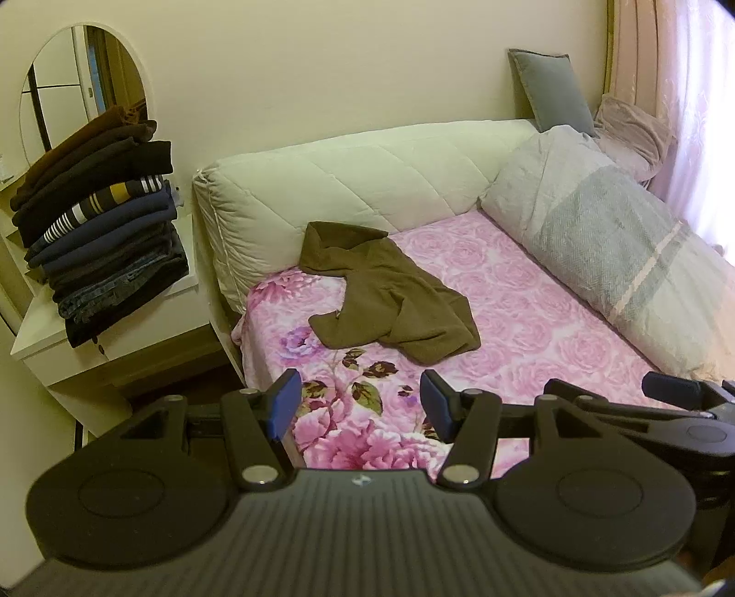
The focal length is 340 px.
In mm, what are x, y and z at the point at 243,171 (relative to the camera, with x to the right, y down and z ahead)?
(-284, -310, 780)

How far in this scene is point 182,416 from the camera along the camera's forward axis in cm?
8.1

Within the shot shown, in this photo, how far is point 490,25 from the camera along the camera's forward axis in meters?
0.855

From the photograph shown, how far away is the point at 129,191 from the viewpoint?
1.684 ft

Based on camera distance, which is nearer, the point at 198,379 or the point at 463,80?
the point at 463,80

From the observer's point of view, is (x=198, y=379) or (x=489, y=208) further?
(x=198, y=379)

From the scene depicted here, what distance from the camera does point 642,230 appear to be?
702 millimetres

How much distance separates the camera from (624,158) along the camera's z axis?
3.483ft

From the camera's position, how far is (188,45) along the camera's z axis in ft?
1.991

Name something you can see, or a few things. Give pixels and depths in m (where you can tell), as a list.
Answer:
- round mirror (83,78)
- pink floral bedspread (528,322): 0.690 m
- cream quilted headboard (359,184): 0.860 m
- grey cushion (551,87): 0.983 m
- white bedside table (138,322): 0.659 m

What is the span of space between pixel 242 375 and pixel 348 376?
0.444 meters

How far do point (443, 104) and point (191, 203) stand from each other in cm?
83.0

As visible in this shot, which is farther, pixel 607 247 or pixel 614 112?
pixel 614 112

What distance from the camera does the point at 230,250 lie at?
0.865 metres

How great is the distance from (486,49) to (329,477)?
1300mm

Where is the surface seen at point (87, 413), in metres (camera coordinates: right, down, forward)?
(-0.872, 0.373, 0.814)

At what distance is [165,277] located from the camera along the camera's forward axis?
63.5 cm

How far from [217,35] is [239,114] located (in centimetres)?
23.4
